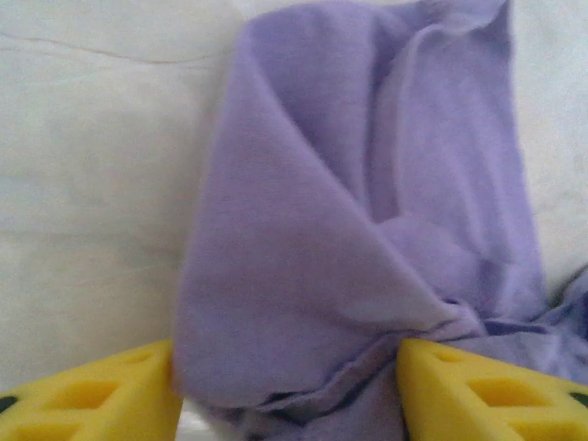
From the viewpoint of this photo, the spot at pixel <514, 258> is 14.4 centimetres away.
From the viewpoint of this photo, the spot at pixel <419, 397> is 8.0 centimetres away.
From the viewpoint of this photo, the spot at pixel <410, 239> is 11.6 centimetres away.
